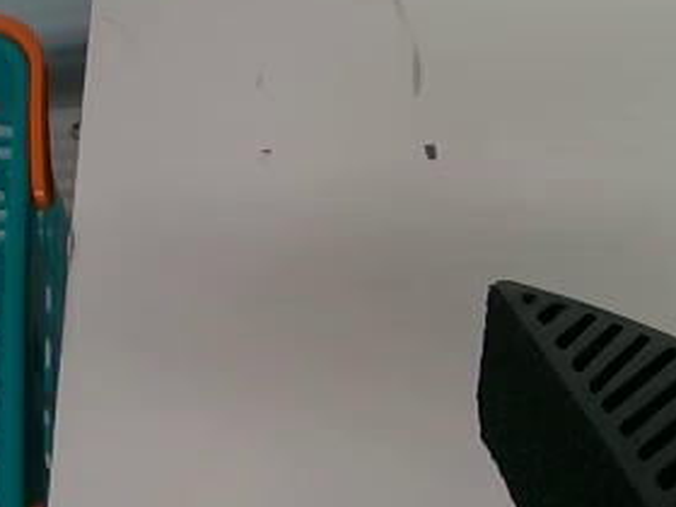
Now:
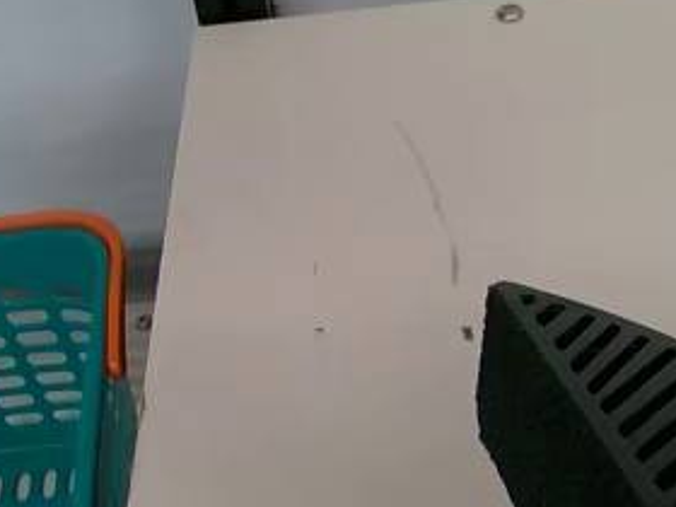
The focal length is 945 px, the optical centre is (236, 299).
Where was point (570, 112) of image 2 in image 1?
out of view
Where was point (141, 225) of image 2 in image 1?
[60, 21]
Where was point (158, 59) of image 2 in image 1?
out of view
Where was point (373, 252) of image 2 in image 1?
[324, 57]
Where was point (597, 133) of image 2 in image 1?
out of view
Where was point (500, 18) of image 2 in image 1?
out of view
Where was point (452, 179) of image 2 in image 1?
out of view
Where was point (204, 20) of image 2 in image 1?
out of view
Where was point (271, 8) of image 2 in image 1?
out of view
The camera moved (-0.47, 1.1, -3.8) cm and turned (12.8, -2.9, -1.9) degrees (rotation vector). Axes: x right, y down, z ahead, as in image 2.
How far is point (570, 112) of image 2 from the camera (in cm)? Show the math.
In image 1: out of view, so can't triangulate
Estimated depth ≈ 43.7 cm
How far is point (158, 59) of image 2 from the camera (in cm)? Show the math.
In image 1: out of view, so can't triangulate
Estimated depth ≈ 60.7 cm
